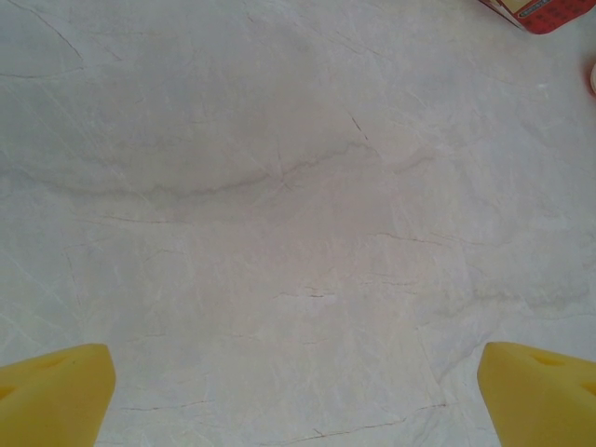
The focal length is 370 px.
In this image, the depth of the surface at x=382, y=337 is roughly nine inches.
The Euclidean distance from the surface at x=140, y=165 to the surface at x=202, y=230 measures two inches.
As the crow flies, the surface at x=342, y=424 to the surface at x=74, y=378 is seven inches.
The camera is separated from the surface at x=74, y=378 by three inches.
Relative to the camera, the surface at x=469, y=395 sits at a depth of ten inches.
The range from the camera to the surface at x=342, y=424 is eight inches.
The camera sees the surface at x=140, y=165 at a depth of seven inches.
The range from the camera to the surface at x=146, y=98 is seven inches.
